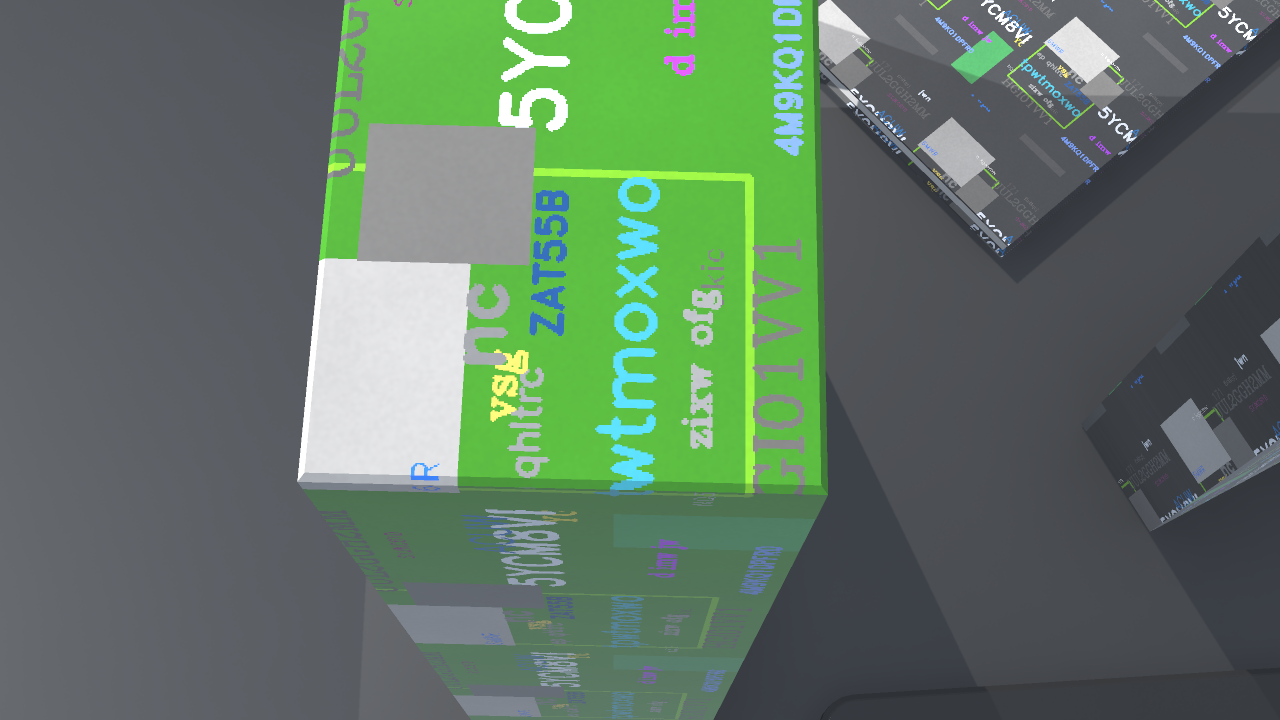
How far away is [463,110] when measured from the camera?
0.176 meters

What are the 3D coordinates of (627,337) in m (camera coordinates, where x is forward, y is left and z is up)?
(0.167, 0.001, 0.002)

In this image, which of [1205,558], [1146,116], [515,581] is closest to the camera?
[515,581]

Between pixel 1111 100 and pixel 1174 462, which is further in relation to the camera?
pixel 1111 100

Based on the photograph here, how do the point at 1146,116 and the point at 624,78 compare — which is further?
the point at 1146,116

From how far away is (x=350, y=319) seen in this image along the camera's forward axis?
167 millimetres

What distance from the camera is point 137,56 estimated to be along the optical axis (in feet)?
1.656

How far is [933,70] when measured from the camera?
49.6cm

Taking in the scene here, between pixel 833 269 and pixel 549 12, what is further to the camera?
pixel 833 269

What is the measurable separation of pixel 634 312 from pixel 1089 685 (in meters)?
0.309

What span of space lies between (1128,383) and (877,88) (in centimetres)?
12.9

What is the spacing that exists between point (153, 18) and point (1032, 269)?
0.967 feet

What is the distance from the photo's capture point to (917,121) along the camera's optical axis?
0.490 metres

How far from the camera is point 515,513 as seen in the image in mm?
173

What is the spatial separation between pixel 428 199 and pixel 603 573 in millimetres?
58

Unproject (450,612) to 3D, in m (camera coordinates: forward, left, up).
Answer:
(0.231, 0.028, -0.037)

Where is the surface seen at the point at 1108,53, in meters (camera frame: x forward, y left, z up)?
(0.500, -0.150, 0.098)

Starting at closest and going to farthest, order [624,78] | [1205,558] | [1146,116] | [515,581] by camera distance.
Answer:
[624,78] < [515,581] < [1205,558] < [1146,116]

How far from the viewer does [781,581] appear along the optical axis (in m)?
0.204

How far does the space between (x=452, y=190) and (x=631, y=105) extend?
0.023 m

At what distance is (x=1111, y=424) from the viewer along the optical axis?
448mm

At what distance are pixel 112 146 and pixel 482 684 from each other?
26.9 centimetres

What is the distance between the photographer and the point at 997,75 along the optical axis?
0.496 metres
